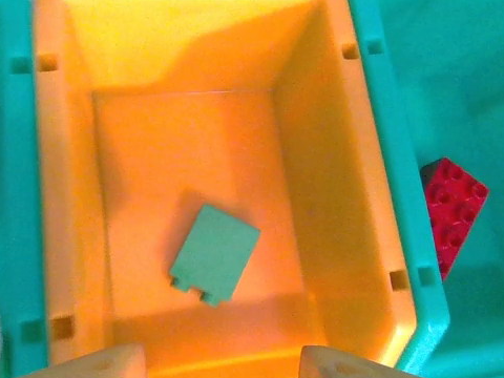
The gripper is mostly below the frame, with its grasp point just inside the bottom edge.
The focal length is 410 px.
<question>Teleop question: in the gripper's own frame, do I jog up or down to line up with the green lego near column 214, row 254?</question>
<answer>In the gripper's frame, pointing straight at the green lego near column 214, row 254 requires the gripper to move down.</answer>
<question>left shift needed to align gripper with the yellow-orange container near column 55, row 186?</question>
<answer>Yep.</answer>
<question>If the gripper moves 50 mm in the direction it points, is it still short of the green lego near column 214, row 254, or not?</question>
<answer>Yep.</answer>
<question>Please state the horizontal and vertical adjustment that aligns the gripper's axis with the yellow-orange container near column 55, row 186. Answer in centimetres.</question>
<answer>The gripper should go 5.4 cm left and 2.2 cm up.</answer>
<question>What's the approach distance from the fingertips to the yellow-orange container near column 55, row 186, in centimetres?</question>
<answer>That'd be 5.4 cm.</answer>
